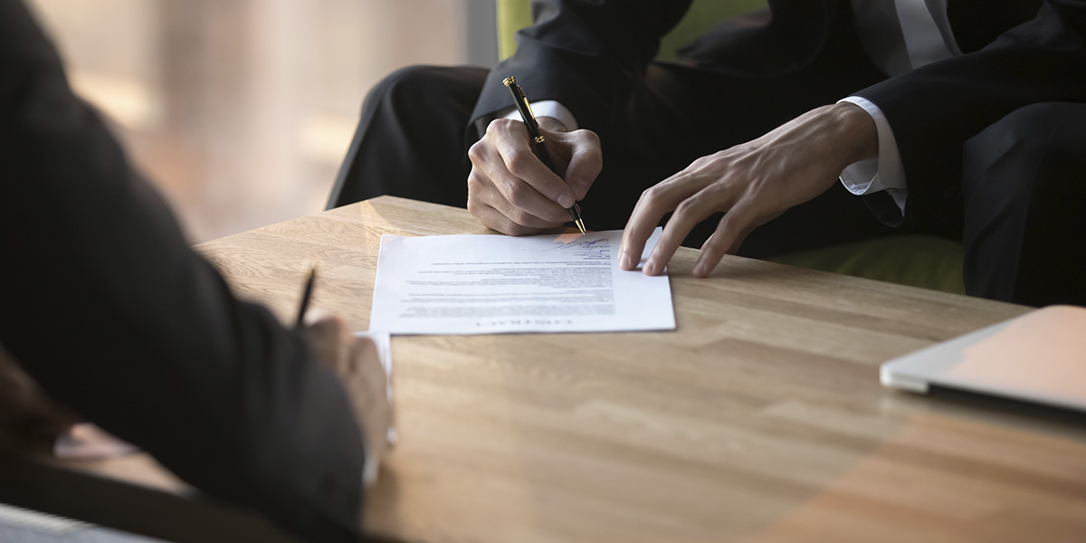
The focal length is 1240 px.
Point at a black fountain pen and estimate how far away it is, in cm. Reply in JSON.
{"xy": [538, 140], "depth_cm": 94.6}
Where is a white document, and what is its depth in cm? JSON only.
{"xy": [515, 284], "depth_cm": 83.0}
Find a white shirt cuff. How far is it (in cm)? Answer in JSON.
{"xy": [879, 166], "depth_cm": 98.2}
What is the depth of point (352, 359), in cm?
64.3
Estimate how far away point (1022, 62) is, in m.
1.016
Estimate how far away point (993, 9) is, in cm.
116.4
